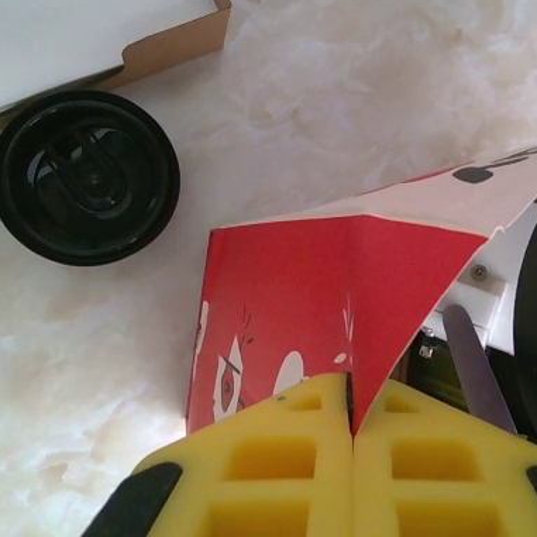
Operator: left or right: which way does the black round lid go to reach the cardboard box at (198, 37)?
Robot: Right
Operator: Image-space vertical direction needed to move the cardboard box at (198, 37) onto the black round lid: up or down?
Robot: Down
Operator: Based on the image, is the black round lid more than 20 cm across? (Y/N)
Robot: N
